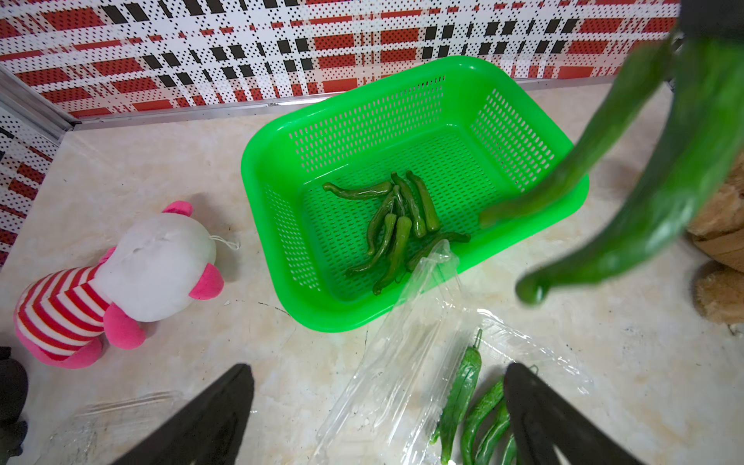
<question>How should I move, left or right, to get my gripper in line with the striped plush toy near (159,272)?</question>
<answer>Looks like left.</answer>
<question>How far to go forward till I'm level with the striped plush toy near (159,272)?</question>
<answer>173 millimeters along the approach axis.</answer>
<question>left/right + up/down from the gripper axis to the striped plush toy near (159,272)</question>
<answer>It's 238 millimeters left and 79 millimeters down.</answer>
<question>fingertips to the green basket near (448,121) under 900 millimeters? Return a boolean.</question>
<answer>True</answer>
